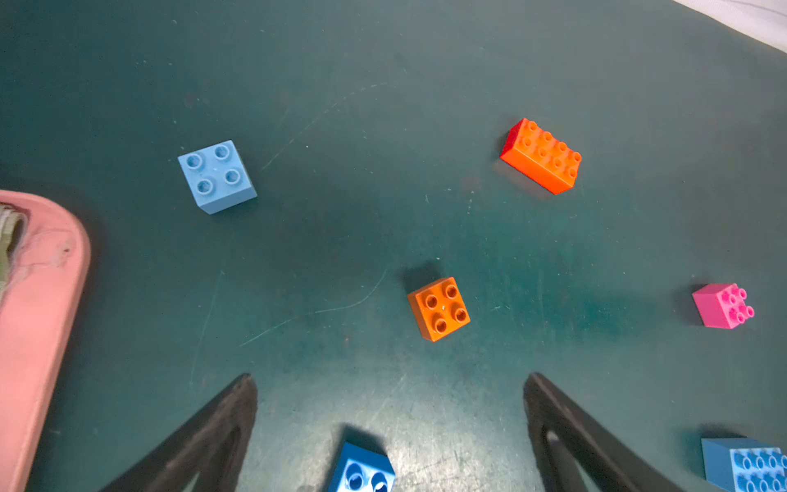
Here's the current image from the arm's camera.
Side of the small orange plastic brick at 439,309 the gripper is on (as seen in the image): left
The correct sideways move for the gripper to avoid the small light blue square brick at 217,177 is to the right.
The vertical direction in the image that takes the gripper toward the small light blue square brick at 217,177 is up.
